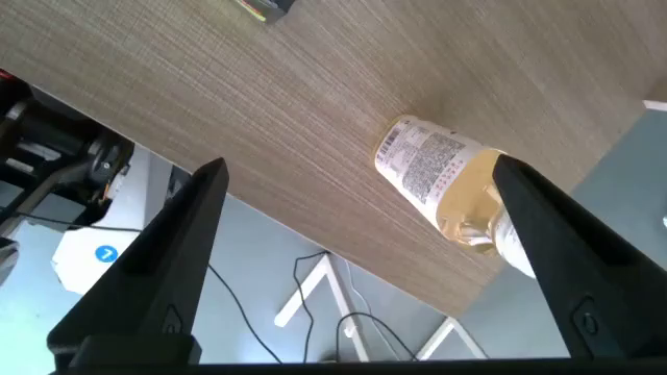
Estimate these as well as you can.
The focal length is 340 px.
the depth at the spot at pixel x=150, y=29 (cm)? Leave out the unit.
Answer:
24.5
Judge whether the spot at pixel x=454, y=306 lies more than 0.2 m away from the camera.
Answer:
Yes
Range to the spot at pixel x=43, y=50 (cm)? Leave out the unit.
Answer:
23.4
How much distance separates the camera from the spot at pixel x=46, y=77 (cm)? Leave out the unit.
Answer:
24.0
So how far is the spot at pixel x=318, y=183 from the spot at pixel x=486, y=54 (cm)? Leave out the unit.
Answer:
19.5
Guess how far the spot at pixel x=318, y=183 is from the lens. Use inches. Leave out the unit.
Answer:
12.7
